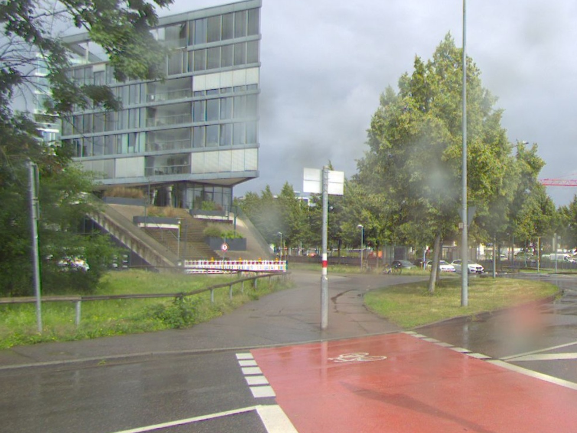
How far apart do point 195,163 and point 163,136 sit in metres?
8.74

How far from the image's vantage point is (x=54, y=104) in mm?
14517

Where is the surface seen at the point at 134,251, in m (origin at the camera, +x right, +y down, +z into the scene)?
(-12.91, 2.93, 52.73)

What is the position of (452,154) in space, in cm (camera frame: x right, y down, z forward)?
(642, -234, 2223)

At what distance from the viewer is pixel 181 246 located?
172ft

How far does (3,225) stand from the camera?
24.1 metres

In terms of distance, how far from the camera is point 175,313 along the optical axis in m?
12.7

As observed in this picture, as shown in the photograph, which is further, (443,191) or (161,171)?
(161,171)

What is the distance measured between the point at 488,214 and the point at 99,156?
5786 cm

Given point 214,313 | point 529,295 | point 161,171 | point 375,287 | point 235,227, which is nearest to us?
point 214,313

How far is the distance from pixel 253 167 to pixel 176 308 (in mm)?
53283

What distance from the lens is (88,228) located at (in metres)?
26.9

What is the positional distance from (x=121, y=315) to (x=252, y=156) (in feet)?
177

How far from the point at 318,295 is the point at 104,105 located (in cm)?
756

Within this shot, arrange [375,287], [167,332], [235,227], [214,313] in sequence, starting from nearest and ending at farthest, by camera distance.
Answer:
1. [167,332]
2. [214,313]
3. [375,287]
4. [235,227]

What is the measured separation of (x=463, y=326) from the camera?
17.0 meters

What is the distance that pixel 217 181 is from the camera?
75.2 meters

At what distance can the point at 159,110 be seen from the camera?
7675 cm

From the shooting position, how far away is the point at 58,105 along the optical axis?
14.6 meters

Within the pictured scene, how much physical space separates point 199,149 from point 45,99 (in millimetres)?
55829

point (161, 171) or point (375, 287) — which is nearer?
point (375, 287)

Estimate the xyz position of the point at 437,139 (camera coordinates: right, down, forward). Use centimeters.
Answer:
(589, -292, 2237)

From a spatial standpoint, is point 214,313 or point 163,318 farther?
point 214,313
